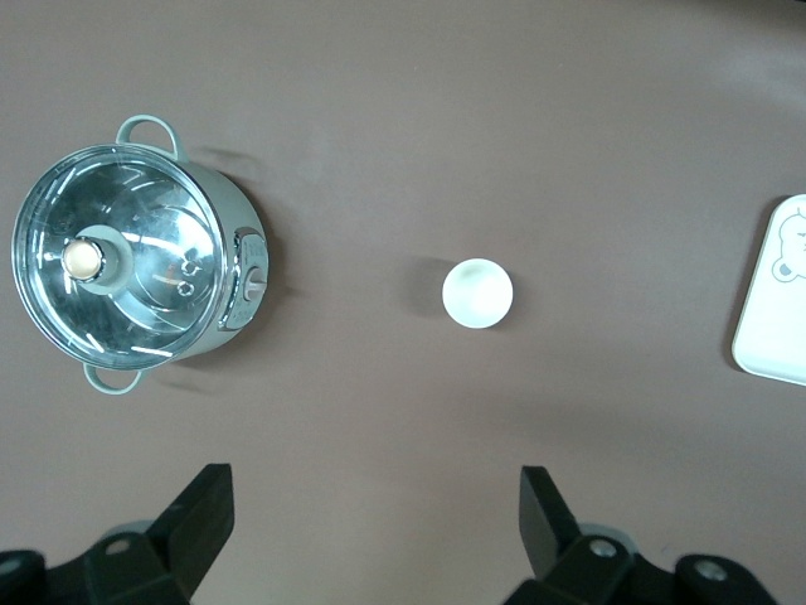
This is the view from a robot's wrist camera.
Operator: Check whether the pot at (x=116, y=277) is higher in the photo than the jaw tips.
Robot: Yes.
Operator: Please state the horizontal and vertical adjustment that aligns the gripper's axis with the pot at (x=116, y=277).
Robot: Shift 28.3cm to the left and 6.4cm up.
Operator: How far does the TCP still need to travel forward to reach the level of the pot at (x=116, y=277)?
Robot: It's 33.0cm.
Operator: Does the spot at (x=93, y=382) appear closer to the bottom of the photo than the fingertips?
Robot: No.
